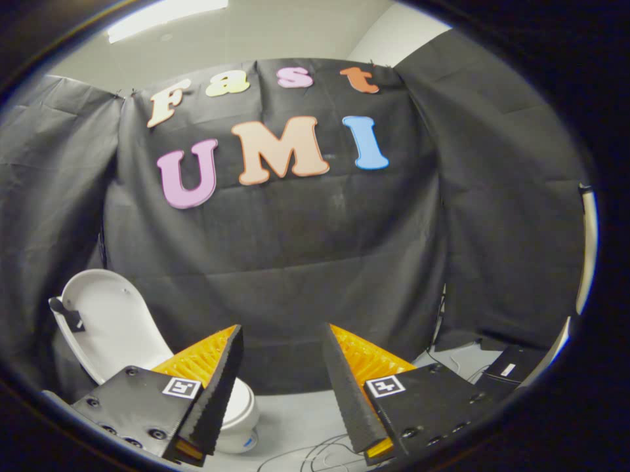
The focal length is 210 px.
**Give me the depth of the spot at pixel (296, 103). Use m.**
roughly 0.747 m

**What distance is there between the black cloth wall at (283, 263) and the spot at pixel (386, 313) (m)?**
roughly 0.471 m

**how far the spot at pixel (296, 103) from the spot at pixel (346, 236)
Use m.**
roughly 0.669 m

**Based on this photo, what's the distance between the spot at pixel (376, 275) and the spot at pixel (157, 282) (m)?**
roughly 0.882 m

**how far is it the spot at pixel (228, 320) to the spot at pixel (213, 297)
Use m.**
roughly 0.118 m

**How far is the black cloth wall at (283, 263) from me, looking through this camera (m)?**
roughly 0.754 m

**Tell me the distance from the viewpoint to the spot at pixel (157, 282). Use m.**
roughly 0.684 m

